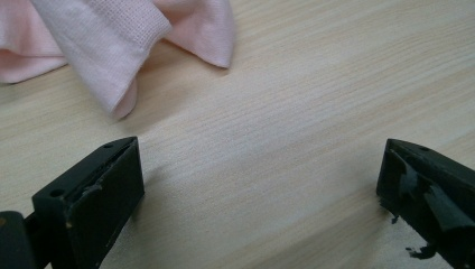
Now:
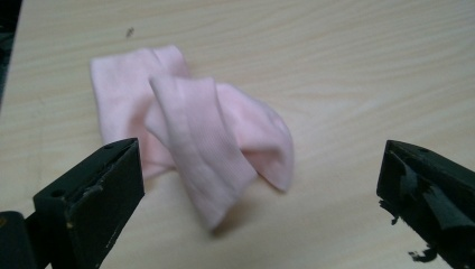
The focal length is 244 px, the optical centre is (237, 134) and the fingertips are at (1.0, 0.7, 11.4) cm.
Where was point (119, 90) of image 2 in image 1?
out of view
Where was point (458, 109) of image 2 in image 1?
out of view
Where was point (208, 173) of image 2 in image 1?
[88, 16]
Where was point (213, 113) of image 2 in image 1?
out of view
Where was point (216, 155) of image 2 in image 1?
out of view
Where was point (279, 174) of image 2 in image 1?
[214, 42]
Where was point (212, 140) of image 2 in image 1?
out of view
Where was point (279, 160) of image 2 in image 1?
[210, 19]
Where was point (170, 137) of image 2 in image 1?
out of view
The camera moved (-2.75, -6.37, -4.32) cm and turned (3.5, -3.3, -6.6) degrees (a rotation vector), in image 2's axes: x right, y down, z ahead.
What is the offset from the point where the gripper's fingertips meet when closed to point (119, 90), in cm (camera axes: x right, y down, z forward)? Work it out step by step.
Same point in image 1: out of view, so can't triangulate
Estimated depth ≈ 15.8 cm
Right of the camera = (x - centre x) · depth / focal length = (119 - 237) · 15.8 / 244 = -7.6 cm
Down from the camera = (y - centre y) · depth / focal length = (90 - 134) · 15.8 / 244 = -2.8 cm
Offset = (right, down, depth) - fingertips = (-7.6, -2.8, 15.8) - (1.0, 0.7, 11.4) = (-8.6, -3.5, 4.4) cm
If I closed now, would that point be between the fingertips? no
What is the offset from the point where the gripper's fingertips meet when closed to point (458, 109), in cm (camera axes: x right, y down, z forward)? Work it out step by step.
Same point in image 1: out of view, so can't triangulate
Estimated depth ≈ 20.3 cm
Right of the camera ≈ 18.6 cm
Down from the camera ≈ -2.1 cm
Offset = (right, down, depth) - fingertips = (18.6, -2.1, 20.3) - (1.0, 0.7, 11.4) = (17.6, -2.8, 8.9) cm
If I closed now, would that point be between the fingertips? no
